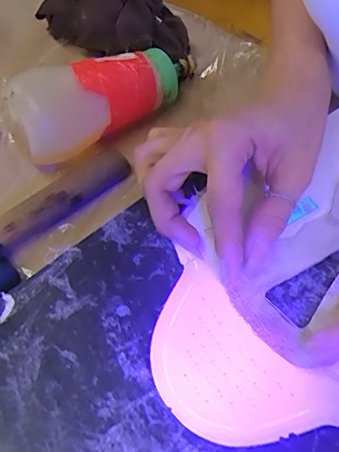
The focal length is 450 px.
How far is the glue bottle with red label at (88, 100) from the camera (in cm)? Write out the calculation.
Endpoints: (6, 104), (193, 69)
Physical span ≈ 14.2 cm
Span in the image = √((193 - 6)² + (104 - 69)²) = 190 px
Depth = focal length × physical span / span in the image = 450 × 14.2 / 190 = 33.6 cm
